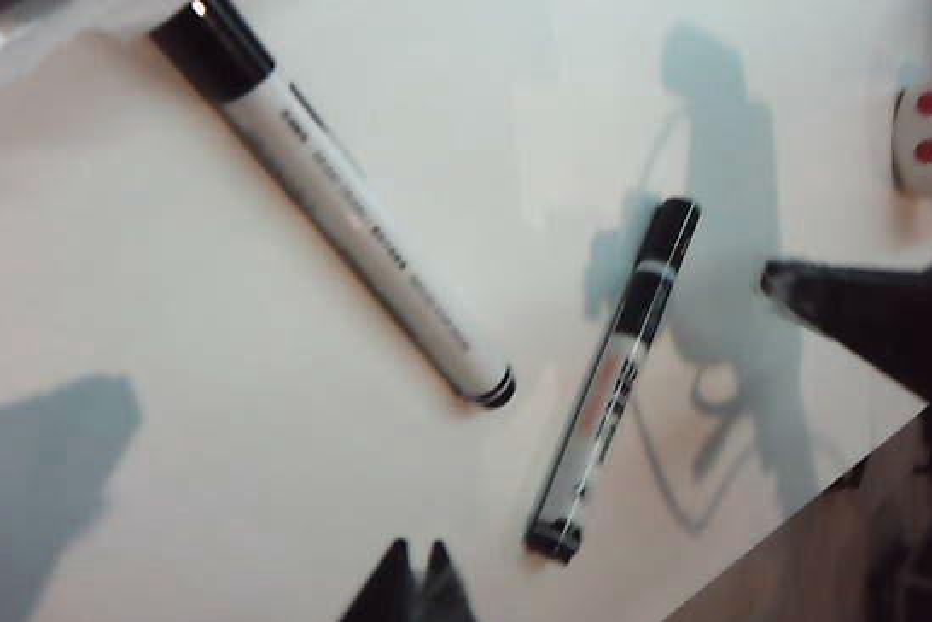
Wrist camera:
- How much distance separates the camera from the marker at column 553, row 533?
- 24.4 cm
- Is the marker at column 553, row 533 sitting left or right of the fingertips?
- Right
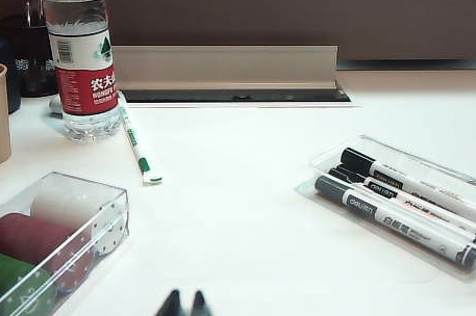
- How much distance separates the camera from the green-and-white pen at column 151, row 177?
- 45.7 cm
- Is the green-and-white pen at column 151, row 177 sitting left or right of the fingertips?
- Left
